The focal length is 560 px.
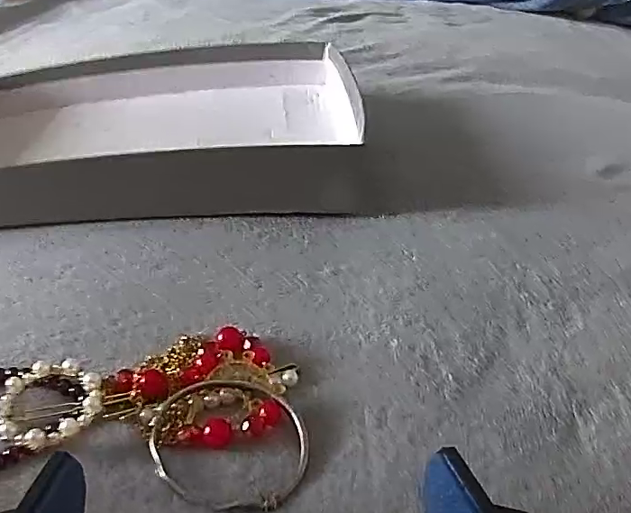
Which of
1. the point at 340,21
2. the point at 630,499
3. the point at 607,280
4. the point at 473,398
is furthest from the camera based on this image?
the point at 340,21

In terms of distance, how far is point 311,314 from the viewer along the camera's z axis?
21.8 centimetres

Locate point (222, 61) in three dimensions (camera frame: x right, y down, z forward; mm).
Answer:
(-65, -144, 387)

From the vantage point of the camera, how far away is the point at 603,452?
0.537 feet

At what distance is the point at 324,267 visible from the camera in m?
0.242

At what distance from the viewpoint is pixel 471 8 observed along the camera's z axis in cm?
78.5

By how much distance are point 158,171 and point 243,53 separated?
0.171 m

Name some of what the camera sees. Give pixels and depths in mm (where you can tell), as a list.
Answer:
- gray blanket [572,316]: 220 mm
- gray box [113,194]: 258 mm
- silver bangle [234,460]
- pearl ring [45,410]

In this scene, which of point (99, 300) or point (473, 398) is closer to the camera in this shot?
point (473, 398)

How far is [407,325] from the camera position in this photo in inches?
8.37

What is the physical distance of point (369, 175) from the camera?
311mm

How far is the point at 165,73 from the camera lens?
39.3cm

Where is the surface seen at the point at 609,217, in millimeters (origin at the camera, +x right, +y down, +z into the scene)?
(169, -26, 287)

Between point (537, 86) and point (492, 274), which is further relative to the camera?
point (537, 86)

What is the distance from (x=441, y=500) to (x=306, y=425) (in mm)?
78

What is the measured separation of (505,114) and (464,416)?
0.296 metres

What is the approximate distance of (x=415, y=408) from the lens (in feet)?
0.591

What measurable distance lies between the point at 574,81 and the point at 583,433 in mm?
442
